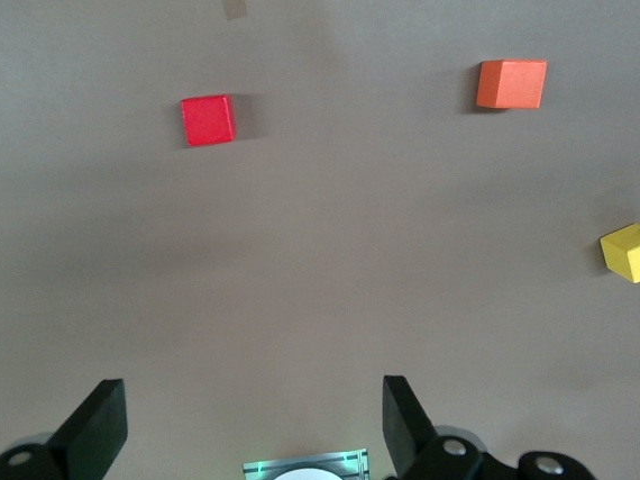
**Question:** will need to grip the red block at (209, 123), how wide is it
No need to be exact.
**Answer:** About 52 mm.

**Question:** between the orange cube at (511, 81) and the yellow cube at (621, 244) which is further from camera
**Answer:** The yellow cube.

